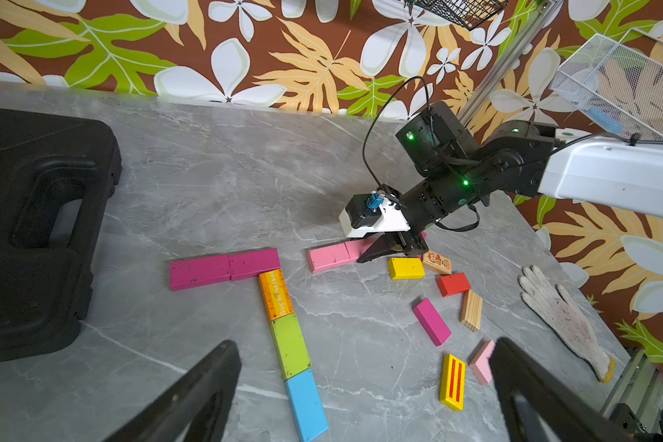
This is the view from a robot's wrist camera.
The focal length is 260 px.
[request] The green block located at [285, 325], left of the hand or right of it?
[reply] left
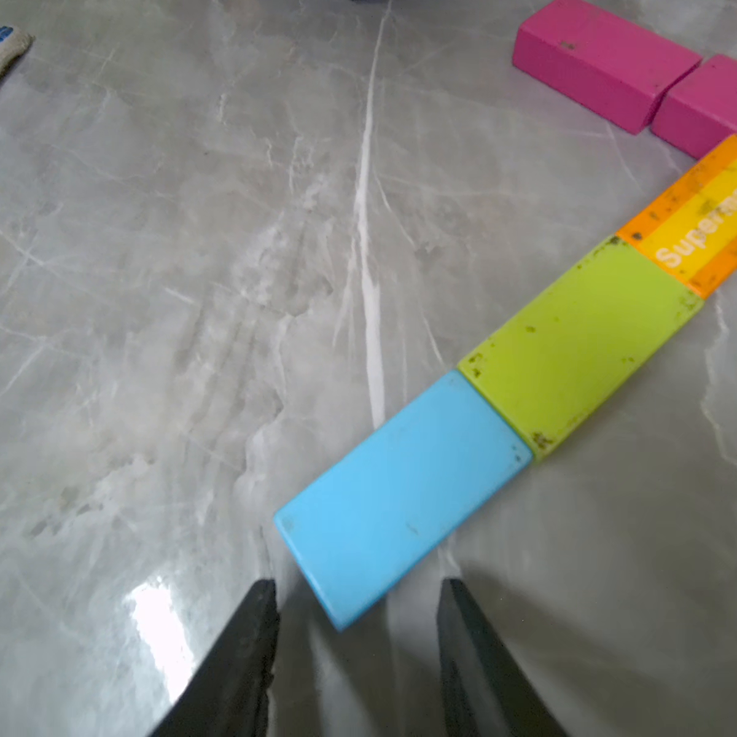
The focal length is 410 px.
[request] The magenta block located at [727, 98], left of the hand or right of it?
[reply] right
